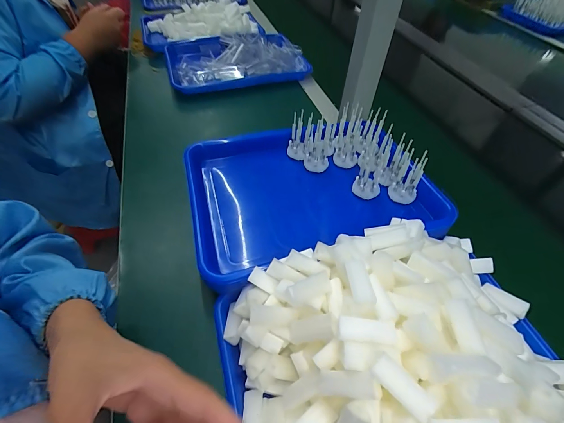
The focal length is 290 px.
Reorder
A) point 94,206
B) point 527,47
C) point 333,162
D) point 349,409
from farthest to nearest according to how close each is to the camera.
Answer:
1. point 527,47
2. point 94,206
3. point 333,162
4. point 349,409

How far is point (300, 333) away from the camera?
0.268 m

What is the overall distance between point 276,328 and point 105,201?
91.9 cm

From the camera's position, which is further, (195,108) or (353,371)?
(195,108)

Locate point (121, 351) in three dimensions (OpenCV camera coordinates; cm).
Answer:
(-11.5, 10.0, 21.0)

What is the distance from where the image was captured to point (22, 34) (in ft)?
2.200

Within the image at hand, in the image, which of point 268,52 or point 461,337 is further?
point 268,52

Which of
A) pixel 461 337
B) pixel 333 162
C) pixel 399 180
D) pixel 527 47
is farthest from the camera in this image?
pixel 527 47

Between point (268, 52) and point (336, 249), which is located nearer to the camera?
point (336, 249)

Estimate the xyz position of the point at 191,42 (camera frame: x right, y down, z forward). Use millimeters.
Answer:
(-252, -472, 818)

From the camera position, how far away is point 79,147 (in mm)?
817

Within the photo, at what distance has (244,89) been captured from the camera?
0.700 meters

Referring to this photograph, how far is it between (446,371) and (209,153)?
0.407 metres

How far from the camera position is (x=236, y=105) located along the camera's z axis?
0.677m

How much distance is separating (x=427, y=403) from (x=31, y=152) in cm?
102.1

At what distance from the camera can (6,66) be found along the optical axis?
0.642m

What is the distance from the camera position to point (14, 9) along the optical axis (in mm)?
655

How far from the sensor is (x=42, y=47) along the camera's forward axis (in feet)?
2.266

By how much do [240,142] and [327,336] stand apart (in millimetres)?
333

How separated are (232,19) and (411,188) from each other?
0.785 meters

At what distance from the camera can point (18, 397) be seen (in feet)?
0.665

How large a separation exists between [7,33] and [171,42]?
0.348 m

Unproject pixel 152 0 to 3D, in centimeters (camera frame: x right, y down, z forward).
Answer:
(-44.6, -72.7, 101.3)
